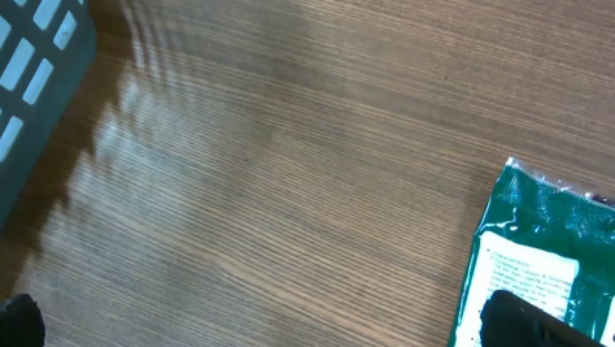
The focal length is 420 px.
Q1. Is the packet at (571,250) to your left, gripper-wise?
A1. no

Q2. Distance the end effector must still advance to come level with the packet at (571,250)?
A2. 120 mm.

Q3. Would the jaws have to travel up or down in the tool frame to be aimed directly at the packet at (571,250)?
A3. Down.

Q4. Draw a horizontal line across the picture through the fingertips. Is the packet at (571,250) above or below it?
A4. Above.

